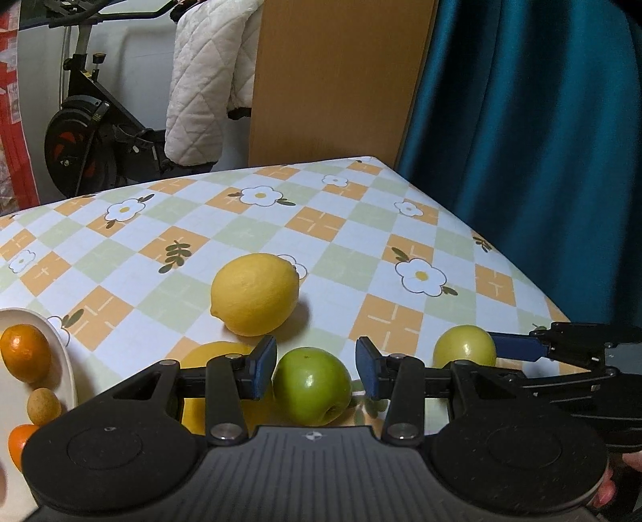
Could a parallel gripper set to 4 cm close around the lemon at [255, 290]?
No.

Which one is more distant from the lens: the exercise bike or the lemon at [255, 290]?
exercise bike

